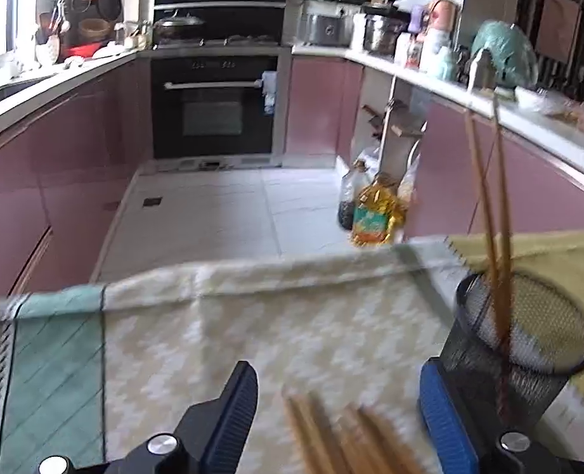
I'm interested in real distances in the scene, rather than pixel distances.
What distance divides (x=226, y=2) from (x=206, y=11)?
144 mm

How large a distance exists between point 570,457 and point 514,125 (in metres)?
0.885

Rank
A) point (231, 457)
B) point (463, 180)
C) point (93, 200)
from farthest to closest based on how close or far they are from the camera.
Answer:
point (93, 200) → point (463, 180) → point (231, 457)

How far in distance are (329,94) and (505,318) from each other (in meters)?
2.287

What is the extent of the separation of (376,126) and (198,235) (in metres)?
1.022

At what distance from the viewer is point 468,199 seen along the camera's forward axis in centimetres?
112.1

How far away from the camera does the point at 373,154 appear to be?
1905 millimetres

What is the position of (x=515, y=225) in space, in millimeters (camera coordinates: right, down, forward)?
(577, -38, 899)

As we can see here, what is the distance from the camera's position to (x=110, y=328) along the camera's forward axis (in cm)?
27.3

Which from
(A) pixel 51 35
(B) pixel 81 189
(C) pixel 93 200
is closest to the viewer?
(B) pixel 81 189

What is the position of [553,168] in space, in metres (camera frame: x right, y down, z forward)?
(0.594, -0.173, 0.746)

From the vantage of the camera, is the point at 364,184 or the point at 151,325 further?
the point at 364,184

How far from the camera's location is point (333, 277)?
0.339 metres

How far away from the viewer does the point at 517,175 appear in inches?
34.44

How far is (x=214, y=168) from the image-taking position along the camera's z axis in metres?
2.431

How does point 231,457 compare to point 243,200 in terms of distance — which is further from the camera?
point 243,200

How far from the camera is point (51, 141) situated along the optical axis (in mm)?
984

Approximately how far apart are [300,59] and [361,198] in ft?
3.359

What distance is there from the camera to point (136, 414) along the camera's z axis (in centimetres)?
22.0

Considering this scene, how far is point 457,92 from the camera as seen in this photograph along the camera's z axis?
109.3 centimetres

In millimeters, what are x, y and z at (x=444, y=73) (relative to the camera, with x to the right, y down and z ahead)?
(565, -642, 1332)

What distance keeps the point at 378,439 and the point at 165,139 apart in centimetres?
233.1

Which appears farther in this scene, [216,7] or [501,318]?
[216,7]
